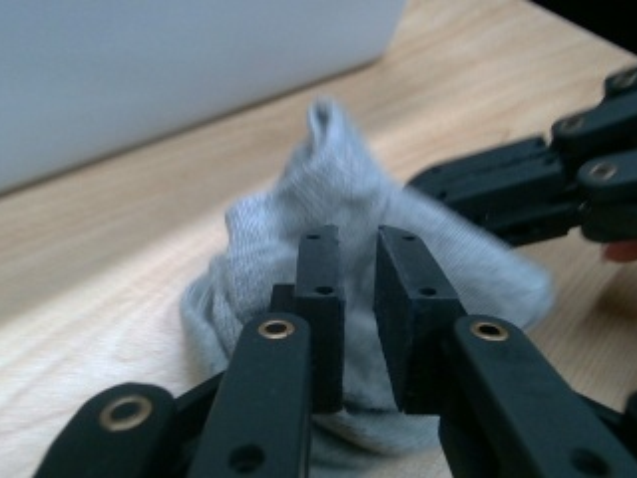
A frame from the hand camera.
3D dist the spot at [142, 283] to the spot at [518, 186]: 10.8 cm
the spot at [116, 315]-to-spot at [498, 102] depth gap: 13.3 cm
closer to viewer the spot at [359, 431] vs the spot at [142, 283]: The spot at [359, 431]
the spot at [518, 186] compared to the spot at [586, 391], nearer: The spot at [518, 186]
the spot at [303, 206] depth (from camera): 10.2 cm
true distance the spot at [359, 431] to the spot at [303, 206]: 5.2 cm
